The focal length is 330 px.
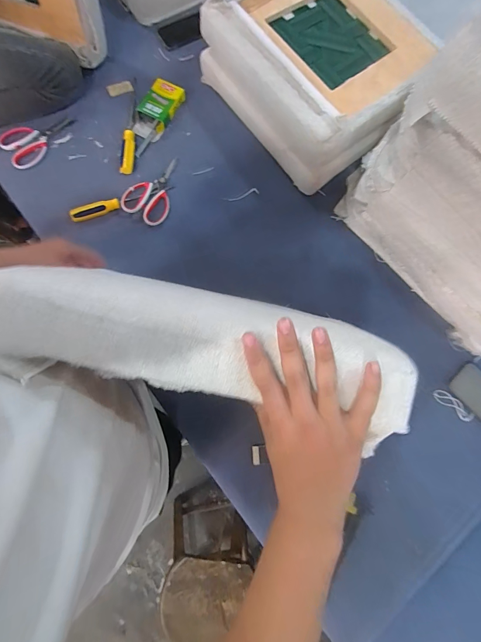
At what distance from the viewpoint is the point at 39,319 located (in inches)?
12.33

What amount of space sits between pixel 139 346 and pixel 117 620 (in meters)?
1.569

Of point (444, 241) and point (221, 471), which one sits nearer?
point (444, 241)

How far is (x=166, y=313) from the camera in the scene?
316mm

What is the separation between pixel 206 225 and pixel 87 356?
0.513 metres

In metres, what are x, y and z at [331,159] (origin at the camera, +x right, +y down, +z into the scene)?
(0.202, -0.367, 0.717)

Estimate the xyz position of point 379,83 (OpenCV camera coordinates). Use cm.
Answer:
(31.2, -53.9, 70.9)

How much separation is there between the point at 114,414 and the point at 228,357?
0.604 feet

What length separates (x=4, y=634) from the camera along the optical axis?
0.200 metres

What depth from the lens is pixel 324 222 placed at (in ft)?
2.598

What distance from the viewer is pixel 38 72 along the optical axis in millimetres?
715

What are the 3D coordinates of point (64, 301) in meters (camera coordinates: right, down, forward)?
(-0.171, -0.021, 0.311)

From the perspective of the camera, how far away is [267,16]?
0.716 metres

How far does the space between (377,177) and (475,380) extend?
50.4 cm

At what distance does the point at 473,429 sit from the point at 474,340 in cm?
20.1

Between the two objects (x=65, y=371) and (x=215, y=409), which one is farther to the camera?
(x=215, y=409)

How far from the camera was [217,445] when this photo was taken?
0.715m

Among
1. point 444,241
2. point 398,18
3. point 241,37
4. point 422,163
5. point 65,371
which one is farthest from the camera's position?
point 398,18

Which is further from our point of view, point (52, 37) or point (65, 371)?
point (52, 37)

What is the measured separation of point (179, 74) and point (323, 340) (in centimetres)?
93.1

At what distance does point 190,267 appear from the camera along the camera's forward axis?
723 mm

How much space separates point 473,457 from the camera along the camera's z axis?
2.401ft

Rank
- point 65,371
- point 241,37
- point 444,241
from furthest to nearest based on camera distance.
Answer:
point 241,37, point 444,241, point 65,371
